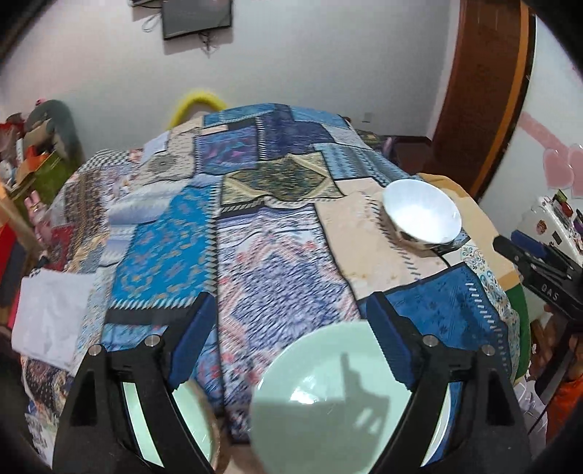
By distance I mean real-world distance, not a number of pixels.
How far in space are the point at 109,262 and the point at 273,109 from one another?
649 millimetres

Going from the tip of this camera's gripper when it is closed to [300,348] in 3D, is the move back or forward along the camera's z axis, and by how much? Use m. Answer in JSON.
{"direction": "forward", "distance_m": 0.061}

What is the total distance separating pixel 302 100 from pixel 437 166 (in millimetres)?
1348

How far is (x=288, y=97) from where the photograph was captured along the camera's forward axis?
1.292 metres

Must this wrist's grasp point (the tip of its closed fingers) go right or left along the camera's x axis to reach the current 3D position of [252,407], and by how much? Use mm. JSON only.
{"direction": "left", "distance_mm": 34}

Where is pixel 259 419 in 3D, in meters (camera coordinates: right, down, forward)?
(-0.029, 0.159, 0.143)

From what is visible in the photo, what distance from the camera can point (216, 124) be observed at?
63.1 centimetres

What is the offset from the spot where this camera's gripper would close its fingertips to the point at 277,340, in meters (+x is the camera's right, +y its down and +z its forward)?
(-0.015, 0.075, 0.084)

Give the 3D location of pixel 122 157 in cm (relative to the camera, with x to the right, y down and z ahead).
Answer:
(-63.6, -29.3, 62.5)

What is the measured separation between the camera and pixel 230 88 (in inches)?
44.33

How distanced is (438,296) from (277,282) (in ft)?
0.709

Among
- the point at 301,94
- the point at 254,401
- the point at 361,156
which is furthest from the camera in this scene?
the point at 301,94

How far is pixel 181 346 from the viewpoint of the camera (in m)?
0.069

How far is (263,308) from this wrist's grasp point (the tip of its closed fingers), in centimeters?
12.8

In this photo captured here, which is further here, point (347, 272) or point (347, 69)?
point (347, 69)

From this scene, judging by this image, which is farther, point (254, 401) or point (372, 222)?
point (372, 222)

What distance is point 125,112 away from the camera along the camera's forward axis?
94.2 centimetres

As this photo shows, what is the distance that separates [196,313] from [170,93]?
57.08 inches

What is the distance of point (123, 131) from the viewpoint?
1.023 metres

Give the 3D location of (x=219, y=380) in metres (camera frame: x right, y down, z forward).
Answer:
(-0.078, 0.155, 0.195)

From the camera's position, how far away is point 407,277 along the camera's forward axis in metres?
0.267

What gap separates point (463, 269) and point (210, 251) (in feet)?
1.273

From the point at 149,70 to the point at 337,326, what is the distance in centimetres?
150.5

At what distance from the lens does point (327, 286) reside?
0.859 ft

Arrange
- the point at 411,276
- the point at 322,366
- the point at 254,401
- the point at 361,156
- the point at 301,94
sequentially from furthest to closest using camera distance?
1. the point at 301,94
2. the point at 361,156
3. the point at 411,276
4. the point at 322,366
5. the point at 254,401

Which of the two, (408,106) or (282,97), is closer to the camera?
(282,97)

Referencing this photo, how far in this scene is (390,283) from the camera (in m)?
0.262
